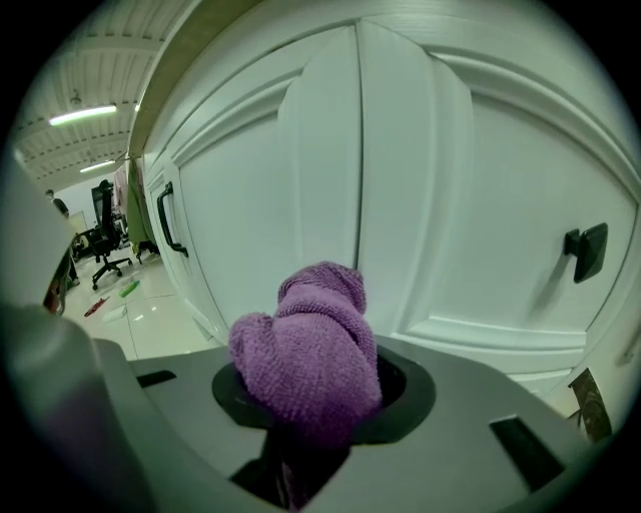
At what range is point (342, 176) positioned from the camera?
2.60 inches

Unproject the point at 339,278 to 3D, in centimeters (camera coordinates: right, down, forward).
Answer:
(1.0, 1.3, 9.3)

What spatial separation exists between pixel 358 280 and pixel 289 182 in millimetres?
68

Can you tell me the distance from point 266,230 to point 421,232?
9.7 cm

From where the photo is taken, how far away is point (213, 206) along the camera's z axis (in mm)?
127

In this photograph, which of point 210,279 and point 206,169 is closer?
point 206,169

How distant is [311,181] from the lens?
74mm

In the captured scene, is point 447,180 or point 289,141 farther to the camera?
point 289,141

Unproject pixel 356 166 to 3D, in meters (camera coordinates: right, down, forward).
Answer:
(0.015, -0.041, 0.061)

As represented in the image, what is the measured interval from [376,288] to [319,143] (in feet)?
0.264

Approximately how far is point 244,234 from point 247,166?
55 millimetres

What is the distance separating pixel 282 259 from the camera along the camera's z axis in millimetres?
109

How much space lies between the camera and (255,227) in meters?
0.110

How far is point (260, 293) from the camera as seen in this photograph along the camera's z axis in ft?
0.468

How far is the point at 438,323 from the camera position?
0.246ft

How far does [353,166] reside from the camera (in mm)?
62

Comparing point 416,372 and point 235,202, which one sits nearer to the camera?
point 416,372
